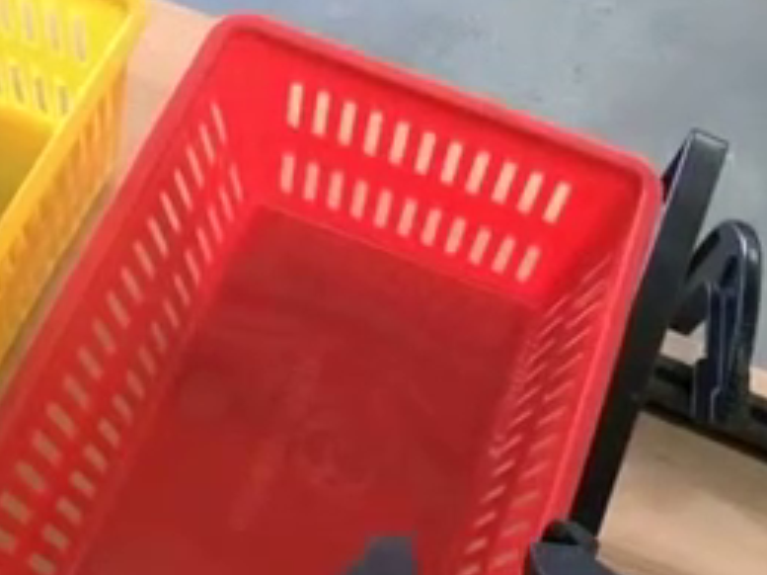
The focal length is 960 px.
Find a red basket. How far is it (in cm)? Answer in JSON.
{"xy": [309, 377], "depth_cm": 25.8}
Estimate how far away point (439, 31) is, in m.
1.557
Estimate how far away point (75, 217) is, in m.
0.252
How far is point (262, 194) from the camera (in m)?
0.267
